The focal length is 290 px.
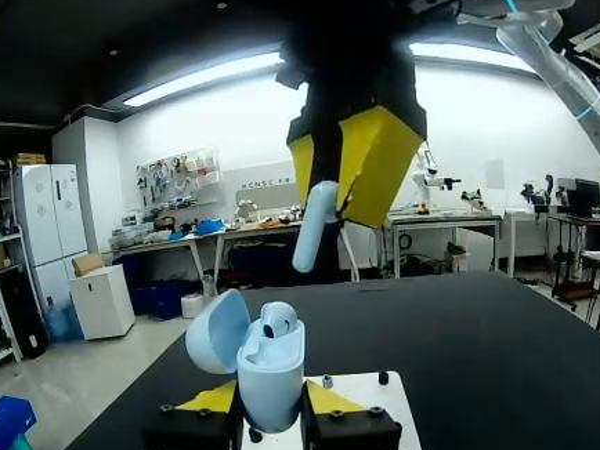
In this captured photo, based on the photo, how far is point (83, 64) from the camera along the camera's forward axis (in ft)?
7.736

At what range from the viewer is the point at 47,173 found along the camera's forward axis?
7.413 ft

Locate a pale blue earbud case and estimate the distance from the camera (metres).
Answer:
(271, 380), 0.080 metres

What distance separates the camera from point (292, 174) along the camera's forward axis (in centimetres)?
312.2

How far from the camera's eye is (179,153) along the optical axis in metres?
3.251

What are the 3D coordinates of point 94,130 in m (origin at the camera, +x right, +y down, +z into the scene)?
(-2.544, -1.341, 2.924)

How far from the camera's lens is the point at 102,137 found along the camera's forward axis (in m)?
3.081

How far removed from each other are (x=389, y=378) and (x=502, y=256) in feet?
10.722

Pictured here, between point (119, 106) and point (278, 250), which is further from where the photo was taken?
point (119, 106)

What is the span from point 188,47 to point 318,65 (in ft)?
11.251

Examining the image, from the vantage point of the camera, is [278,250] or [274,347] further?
[278,250]

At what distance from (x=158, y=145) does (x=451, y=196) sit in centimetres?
340.0

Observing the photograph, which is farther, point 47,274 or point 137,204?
point 137,204

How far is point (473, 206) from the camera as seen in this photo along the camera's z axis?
217.0cm

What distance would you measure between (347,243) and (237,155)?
5.118 ft

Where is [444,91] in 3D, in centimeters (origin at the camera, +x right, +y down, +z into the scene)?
(162.6, -155.9, 276.6)

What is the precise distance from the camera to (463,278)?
23.31 inches

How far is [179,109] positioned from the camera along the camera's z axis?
3248mm
